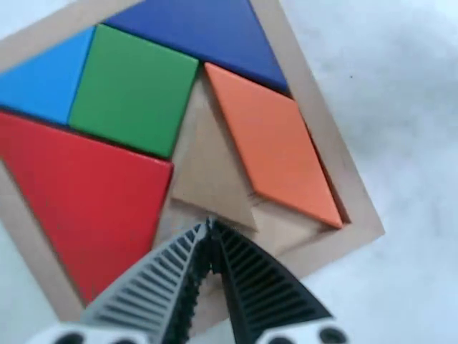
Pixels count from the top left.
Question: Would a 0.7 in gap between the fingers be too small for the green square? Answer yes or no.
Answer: Yes.

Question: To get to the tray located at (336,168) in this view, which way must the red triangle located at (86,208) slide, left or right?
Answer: Right.

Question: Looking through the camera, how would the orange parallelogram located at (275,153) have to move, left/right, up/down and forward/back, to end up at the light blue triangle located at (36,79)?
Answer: 3.3 in to the left, then 1.0 in up, then 0.3 in back.

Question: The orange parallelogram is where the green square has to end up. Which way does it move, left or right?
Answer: Right.

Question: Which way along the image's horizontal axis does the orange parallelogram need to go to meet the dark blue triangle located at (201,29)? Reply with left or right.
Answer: Left.

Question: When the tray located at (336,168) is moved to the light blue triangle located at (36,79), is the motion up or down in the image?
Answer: Up.

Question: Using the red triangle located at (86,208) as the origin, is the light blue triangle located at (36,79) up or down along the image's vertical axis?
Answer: Up.

